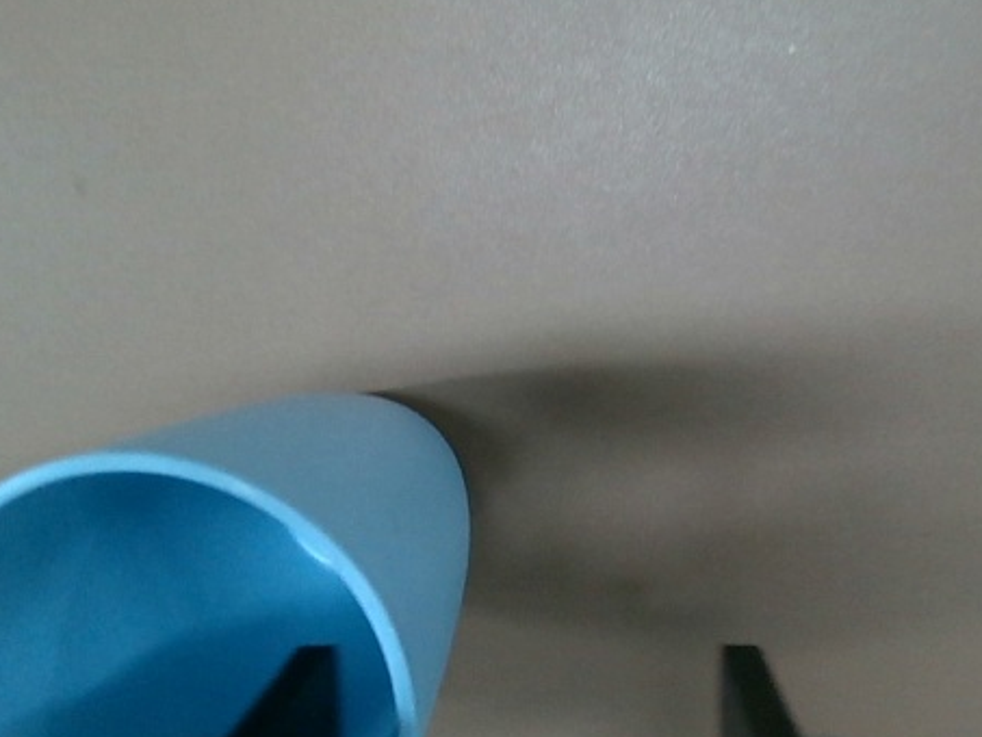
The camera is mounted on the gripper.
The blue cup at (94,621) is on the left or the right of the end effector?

left

